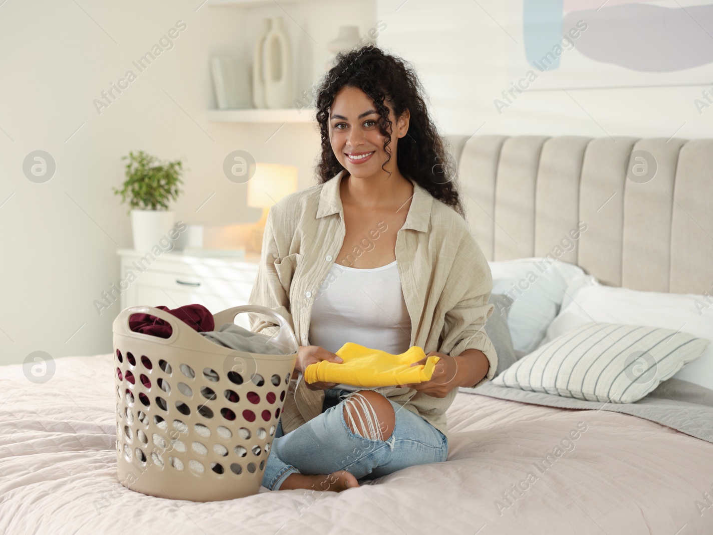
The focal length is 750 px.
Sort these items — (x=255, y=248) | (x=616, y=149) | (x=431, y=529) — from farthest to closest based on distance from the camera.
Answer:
(x=255, y=248)
(x=616, y=149)
(x=431, y=529)

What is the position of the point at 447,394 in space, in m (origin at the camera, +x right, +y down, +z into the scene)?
(0.19, 0.26, 1.55)

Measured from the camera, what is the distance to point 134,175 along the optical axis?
339 cm

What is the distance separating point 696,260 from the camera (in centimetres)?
230

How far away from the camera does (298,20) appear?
144 inches

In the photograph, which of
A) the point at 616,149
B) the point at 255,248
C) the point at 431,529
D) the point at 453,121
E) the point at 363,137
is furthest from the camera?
the point at 255,248

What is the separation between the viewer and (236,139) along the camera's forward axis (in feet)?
13.2

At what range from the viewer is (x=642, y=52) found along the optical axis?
8.16ft

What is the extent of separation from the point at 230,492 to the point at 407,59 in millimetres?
2238

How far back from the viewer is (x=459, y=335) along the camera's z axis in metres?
1.58

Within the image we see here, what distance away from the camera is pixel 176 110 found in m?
3.76

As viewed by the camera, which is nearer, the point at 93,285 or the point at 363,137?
the point at 363,137

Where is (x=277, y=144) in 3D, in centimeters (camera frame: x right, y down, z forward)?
(-41, -63, 387)

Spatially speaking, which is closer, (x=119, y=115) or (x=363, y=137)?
(x=363, y=137)

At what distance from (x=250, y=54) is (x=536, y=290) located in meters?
2.25

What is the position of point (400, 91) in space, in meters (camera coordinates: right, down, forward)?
(0.09, -0.38, 1.61)

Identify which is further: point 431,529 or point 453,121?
point 453,121

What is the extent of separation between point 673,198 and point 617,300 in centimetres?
36

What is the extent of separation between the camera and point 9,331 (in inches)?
127

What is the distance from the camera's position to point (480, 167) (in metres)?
2.77

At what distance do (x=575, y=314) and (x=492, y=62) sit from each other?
41.2 inches

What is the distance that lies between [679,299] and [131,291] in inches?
94.6

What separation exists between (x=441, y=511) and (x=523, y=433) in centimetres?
51
